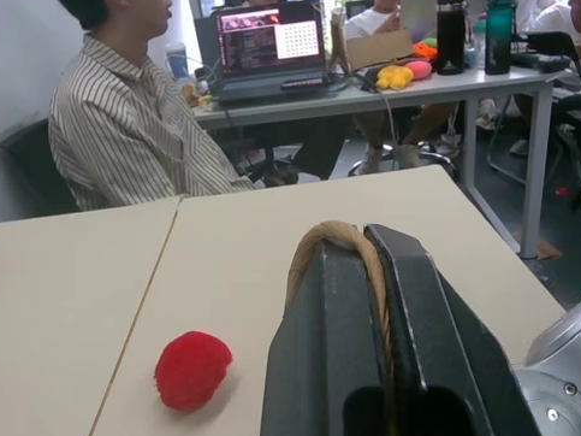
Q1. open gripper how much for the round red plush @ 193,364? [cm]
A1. Approx. 5 cm

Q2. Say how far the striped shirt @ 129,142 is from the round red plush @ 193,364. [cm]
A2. Approx. 61 cm

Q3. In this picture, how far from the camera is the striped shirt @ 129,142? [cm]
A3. Approx. 88 cm

